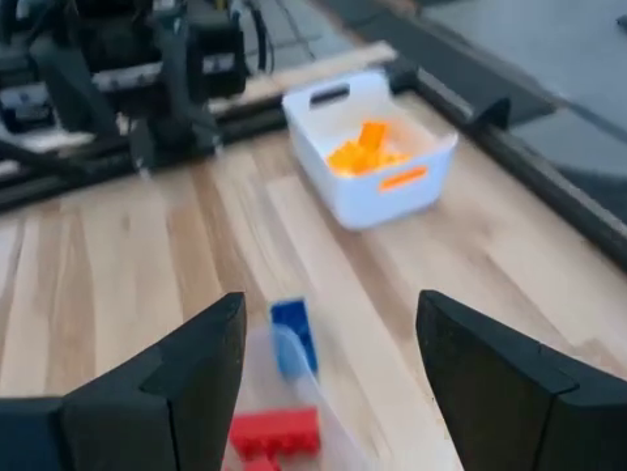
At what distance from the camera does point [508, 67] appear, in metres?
2.62
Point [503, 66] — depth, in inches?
104
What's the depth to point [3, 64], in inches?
11
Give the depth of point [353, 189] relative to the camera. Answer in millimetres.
422
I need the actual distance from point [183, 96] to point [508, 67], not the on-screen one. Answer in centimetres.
281
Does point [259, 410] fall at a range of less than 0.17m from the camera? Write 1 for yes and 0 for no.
0
